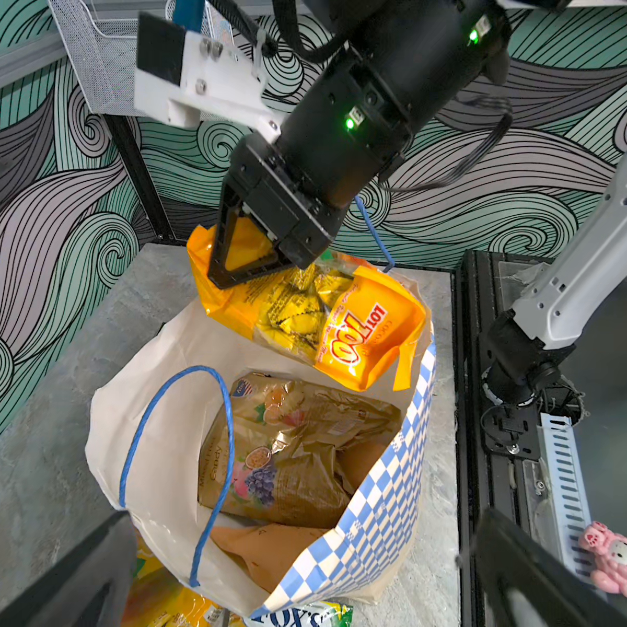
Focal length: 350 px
Input: Distance from the jaw tips to the creased tan packet located at (x=300, y=451) along the approach axis, in mm?
Output: 262
Input: Relative to my fingertips, how far to the side is the creased tan packet located at (x=300, y=451), in mm? Count left as positive.
Output: +2
